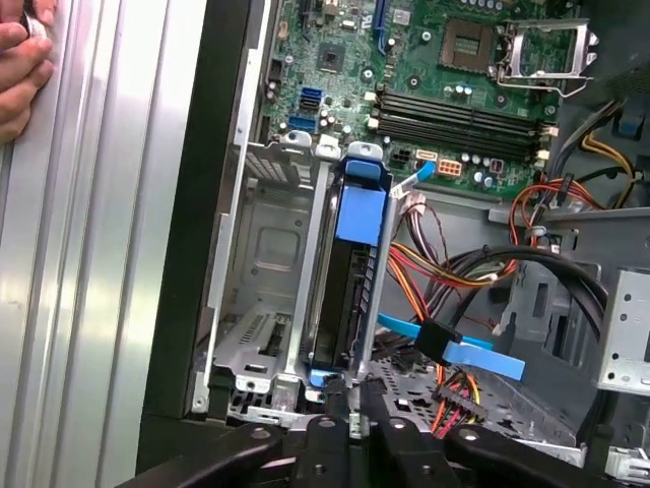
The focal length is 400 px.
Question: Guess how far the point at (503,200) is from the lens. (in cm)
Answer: About 34.9cm.

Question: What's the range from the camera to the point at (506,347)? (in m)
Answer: About 0.356m.

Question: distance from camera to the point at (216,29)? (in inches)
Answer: About 6.9in.

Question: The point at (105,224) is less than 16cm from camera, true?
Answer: No.

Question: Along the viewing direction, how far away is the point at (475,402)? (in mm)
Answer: About 189mm.

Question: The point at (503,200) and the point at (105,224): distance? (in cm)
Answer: About 34.8cm.

